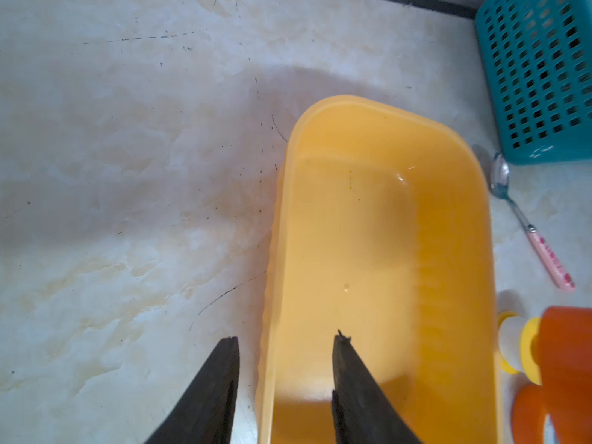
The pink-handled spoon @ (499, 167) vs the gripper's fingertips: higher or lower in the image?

higher

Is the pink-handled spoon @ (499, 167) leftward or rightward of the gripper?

right

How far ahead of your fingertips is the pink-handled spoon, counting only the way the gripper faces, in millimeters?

214

